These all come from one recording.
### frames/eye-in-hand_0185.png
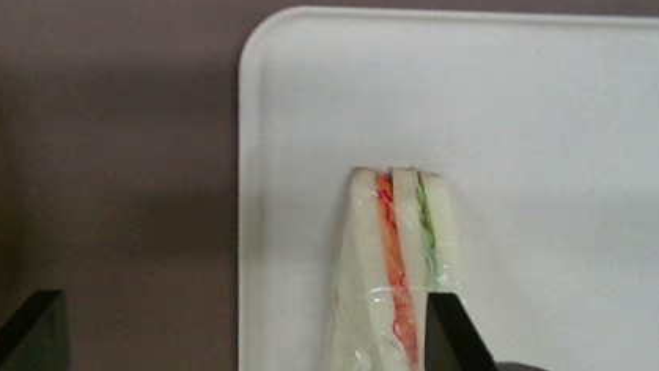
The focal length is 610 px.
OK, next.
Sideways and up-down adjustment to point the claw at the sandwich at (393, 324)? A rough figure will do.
Right by 6 centimeters, down by 6 centimeters
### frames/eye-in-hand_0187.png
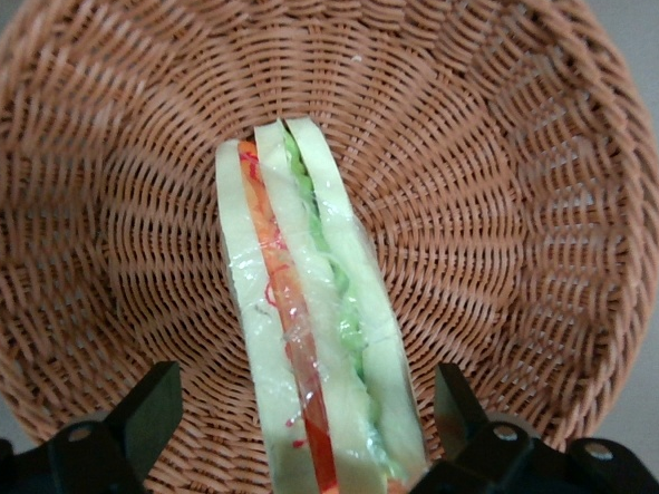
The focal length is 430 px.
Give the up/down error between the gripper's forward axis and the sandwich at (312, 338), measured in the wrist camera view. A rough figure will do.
Up by 2 centimeters
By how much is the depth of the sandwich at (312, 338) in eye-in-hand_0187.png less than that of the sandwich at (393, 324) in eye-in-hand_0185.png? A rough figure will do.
14 centimeters
